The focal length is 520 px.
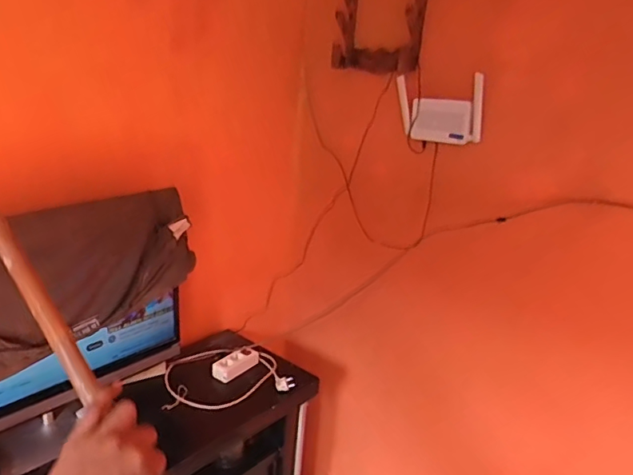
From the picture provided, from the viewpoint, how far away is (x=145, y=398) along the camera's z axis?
129.5 centimetres

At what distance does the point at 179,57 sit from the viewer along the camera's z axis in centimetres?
137.3

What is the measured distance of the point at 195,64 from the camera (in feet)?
4.628

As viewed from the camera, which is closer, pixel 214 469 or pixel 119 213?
pixel 119 213

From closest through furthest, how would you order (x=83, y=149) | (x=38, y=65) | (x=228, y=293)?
(x=38, y=65)
(x=83, y=149)
(x=228, y=293)

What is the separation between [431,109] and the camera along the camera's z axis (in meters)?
1.391

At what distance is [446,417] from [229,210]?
997 mm

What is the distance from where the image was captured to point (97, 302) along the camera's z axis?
1135 millimetres

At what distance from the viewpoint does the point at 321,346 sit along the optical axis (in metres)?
1.861

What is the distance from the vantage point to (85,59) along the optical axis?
1180 millimetres

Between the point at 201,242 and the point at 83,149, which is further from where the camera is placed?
the point at 201,242

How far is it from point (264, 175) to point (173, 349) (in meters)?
0.616

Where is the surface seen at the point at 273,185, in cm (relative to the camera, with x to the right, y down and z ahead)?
(-14.2, -16.5, 167.6)

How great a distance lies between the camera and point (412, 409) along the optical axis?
1.843 metres

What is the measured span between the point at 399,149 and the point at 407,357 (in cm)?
69.7

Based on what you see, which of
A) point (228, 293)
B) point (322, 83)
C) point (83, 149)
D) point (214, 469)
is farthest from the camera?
point (228, 293)

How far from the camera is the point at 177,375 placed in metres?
1.394

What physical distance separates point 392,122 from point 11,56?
3.103ft

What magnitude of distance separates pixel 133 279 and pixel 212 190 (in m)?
0.513

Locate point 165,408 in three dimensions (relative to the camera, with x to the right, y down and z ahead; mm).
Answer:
(-393, 443, 1302)

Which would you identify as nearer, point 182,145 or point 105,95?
point 105,95

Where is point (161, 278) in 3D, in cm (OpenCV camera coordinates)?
(-38.1, 10.1, 124.4)

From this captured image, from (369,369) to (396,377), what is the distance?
0.303ft
